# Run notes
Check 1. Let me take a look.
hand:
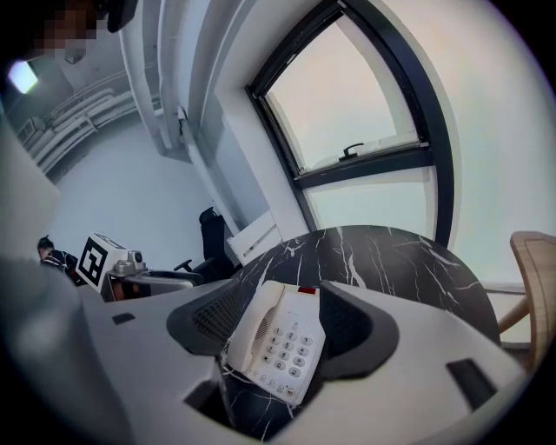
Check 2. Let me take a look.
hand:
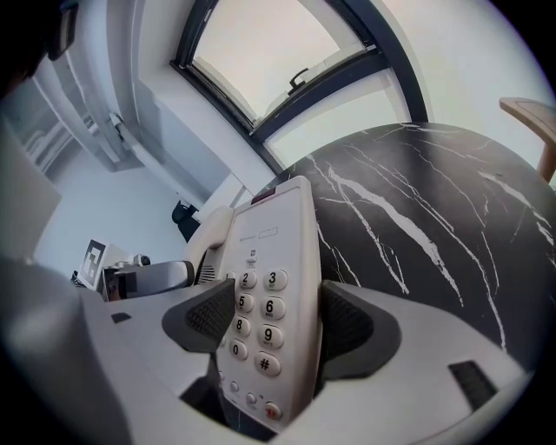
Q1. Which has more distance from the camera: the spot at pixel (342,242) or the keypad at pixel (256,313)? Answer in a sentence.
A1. In terms of distance to the camera, between the keypad at pixel (256,313) and the spot at pixel (342,242) the larger belongs to the spot at pixel (342,242).

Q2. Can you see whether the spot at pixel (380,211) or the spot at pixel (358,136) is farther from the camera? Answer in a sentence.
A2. Between the spot at pixel (380,211) and the spot at pixel (358,136), the object deeper in the scene is the spot at pixel (358,136).

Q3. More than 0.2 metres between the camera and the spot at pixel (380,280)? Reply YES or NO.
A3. NO

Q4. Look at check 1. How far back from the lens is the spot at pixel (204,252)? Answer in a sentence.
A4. In camera coordinates, the spot at pixel (204,252) has a depth of 1.515 metres.

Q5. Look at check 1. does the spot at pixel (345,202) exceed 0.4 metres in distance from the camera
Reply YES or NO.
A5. YES

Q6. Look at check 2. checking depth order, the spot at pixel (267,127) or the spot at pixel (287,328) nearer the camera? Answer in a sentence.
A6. Between the spot at pixel (267,127) and the spot at pixel (287,328), the lens is nearest to the spot at pixel (287,328).

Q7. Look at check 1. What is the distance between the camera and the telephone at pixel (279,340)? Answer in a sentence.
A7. The distance between the lens and the telephone at pixel (279,340) is 0.188 metres.

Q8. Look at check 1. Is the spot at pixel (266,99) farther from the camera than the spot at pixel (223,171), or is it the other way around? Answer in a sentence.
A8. Comparing the spot at pixel (223,171) and the spot at pixel (266,99), the more distant object is the spot at pixel (223,171).

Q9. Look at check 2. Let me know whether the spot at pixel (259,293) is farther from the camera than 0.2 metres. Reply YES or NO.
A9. NO

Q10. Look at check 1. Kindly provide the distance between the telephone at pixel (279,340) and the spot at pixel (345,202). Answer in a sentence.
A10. Between the telephone at pixel (279,340) and the spot at pixel (345,202), the distance is 0.858 metres.

